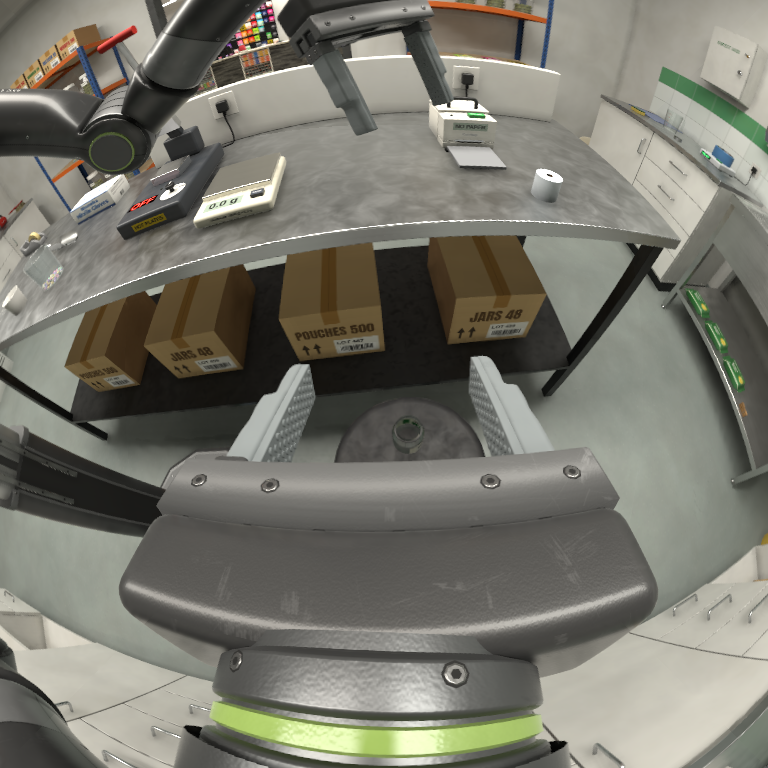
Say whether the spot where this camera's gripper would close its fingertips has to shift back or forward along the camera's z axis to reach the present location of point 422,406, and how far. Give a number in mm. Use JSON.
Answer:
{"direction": "forward", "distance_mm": 556}

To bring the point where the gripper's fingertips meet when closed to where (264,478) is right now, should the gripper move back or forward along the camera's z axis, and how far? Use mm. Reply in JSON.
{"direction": "back", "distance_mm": 90}

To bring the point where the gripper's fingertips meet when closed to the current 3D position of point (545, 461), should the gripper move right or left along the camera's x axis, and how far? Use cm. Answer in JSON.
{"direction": "right", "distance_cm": 3.6}

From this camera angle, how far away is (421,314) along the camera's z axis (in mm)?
1197

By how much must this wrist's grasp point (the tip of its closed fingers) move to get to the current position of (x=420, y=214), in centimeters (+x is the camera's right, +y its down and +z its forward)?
(5.9, -28.6, 34.7)

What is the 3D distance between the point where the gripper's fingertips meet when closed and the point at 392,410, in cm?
55.9

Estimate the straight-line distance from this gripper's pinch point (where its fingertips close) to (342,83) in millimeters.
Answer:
213

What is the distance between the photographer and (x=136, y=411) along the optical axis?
1.08 meters

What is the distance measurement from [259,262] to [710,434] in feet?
9.08

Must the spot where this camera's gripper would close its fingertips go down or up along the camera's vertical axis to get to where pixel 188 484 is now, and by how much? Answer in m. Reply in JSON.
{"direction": "down", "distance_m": 0.029}

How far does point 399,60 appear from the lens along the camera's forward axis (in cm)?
63.1

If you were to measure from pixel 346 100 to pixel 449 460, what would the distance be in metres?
0.25

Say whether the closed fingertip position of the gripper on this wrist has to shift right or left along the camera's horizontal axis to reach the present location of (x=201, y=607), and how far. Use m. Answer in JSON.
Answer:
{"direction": "left", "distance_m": 0.036}

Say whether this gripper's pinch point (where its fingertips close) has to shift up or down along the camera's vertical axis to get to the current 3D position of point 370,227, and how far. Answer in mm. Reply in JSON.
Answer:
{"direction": "up", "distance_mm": 253}

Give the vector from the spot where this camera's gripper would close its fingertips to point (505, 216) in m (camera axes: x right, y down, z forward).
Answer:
(0.211, -0.293, 0.341)

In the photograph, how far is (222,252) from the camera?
1.645 ft

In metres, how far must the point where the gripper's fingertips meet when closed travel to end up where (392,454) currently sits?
0.53

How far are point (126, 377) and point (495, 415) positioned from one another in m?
1.46

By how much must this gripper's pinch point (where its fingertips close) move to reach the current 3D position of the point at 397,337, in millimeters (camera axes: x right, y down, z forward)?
(44, -161, 991)

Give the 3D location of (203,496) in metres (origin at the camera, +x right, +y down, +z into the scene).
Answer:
(-0.043, 0.027, 0.068)
